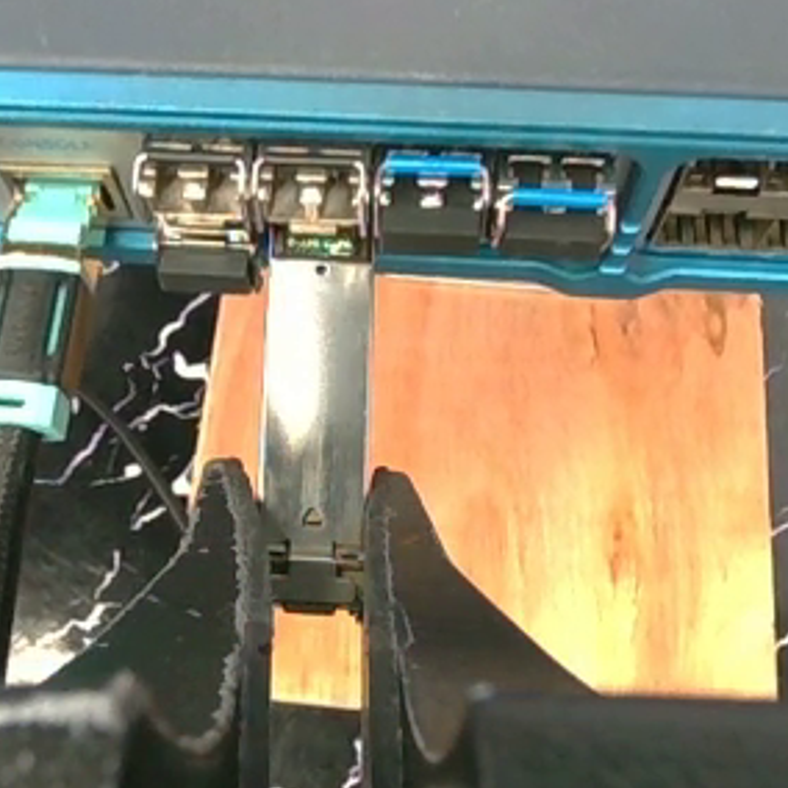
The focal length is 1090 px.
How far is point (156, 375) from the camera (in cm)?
44.9
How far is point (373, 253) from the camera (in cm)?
13.9
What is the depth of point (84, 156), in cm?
14.0
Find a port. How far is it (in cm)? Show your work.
Location: (431, 206)
Opposite edges: (378, 202), (489, 202)
Apparent size = 489 − 378 = 111 px
Actual size ≈ 1.3 cm
Depth = focal length × actual size / apparent size = 1090 × 1.3 / 111 = 12.8 cm
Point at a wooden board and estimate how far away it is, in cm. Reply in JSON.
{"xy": [581, 442], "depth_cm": 42.4}
